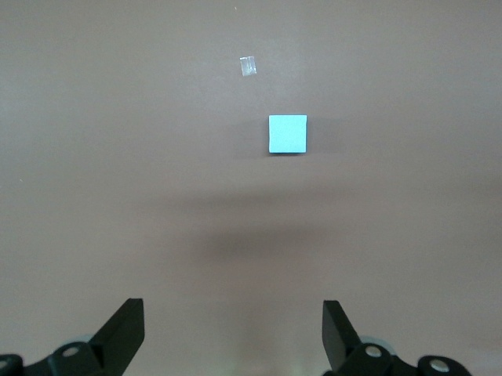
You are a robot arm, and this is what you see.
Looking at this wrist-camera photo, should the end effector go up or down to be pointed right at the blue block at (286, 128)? Up
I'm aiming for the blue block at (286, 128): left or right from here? Right
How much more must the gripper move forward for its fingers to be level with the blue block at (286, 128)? 350 mm
